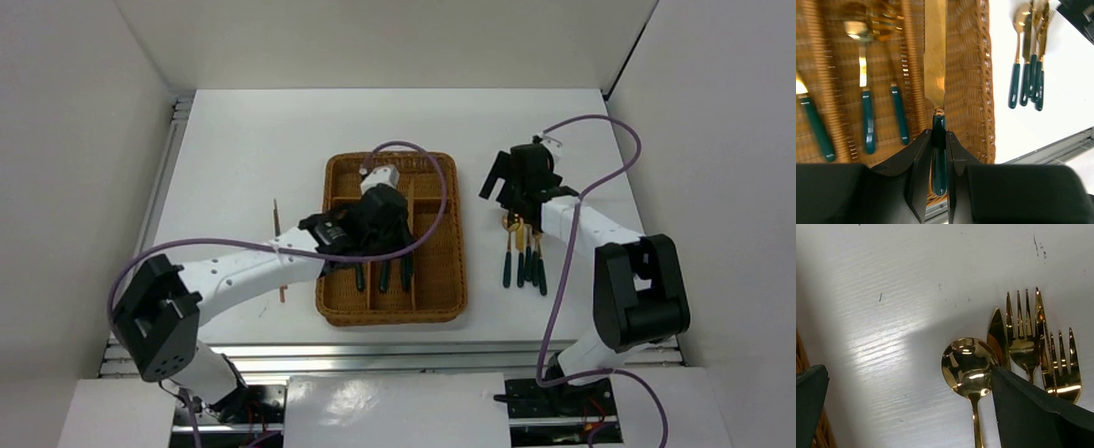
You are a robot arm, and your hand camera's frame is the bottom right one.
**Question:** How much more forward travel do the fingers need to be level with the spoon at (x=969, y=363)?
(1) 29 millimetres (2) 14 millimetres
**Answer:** (1)

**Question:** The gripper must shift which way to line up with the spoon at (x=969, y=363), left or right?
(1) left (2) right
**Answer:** (2)

